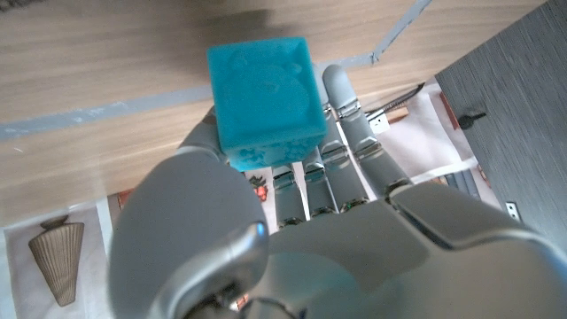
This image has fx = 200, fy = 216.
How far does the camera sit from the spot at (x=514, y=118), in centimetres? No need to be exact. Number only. 117
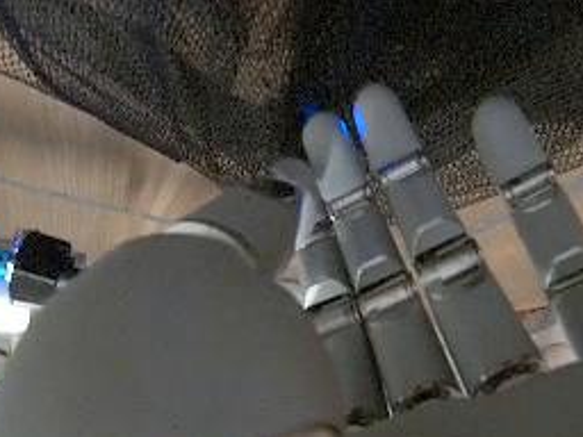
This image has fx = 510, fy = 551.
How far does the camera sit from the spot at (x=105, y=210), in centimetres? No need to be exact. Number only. 53
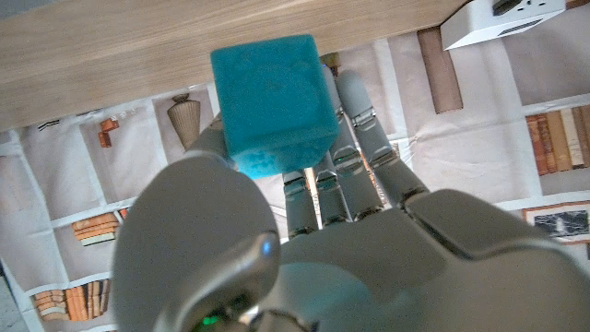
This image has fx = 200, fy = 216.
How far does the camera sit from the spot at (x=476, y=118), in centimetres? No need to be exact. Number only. 40
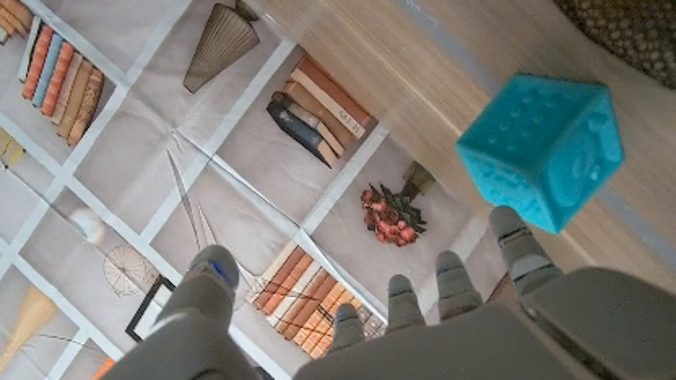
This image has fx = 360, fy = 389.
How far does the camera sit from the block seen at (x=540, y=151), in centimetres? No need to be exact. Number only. 19
